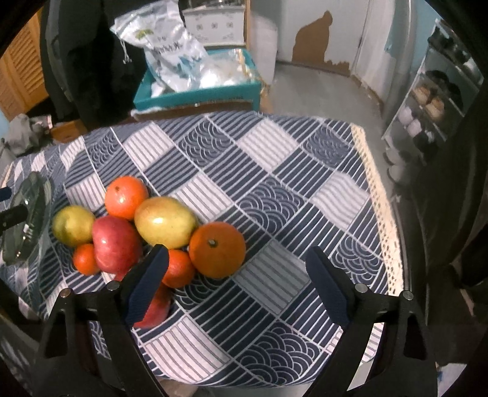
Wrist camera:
how far is the dark red apple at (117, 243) from the camera along each axis (x forward, y right, z down)? give three numbers in m.
0.173, -0.130, 0.050
